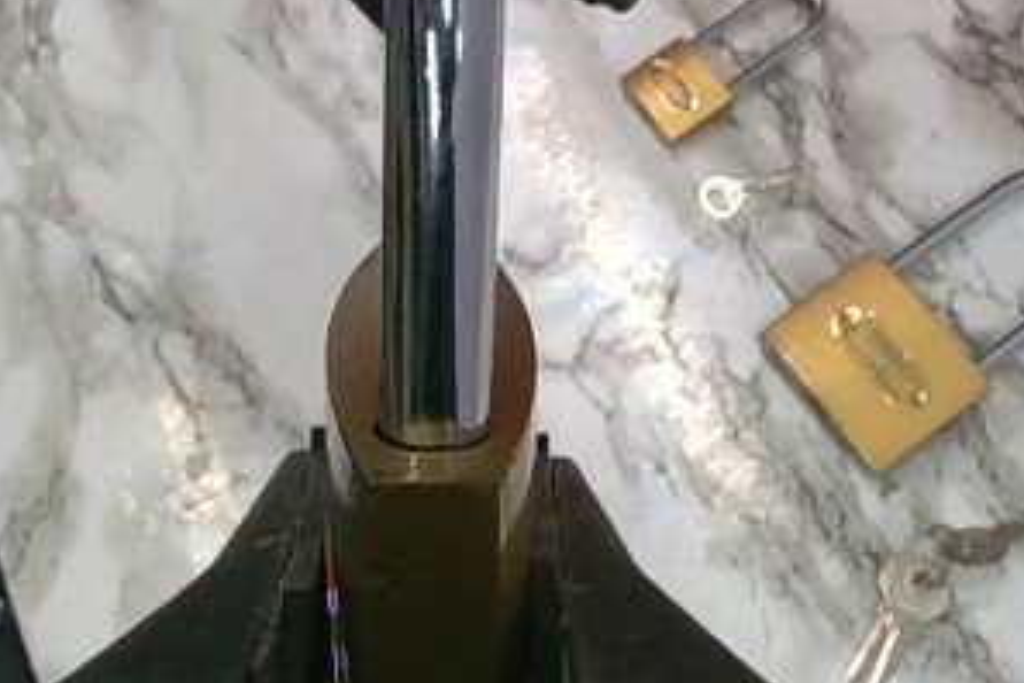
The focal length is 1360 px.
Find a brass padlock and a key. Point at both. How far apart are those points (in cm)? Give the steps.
Brass padlock: pixel (870, 353), depth ~ 41.7 cm
Key: pixel (915, 581), depth ~ 40.9 cm
Offset in the image plane ~ 7.0 cm
Depth offset = 41.7 - 40.9 = 0.8 cm
Straight-line distance = sqrt(offset in the image plane**2 + depth offset**2) = sqrt(7.0**2 + 0.8**2) = 7.0 cm
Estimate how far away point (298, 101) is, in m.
0.487
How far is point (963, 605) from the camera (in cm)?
40.6
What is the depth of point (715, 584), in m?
0.418
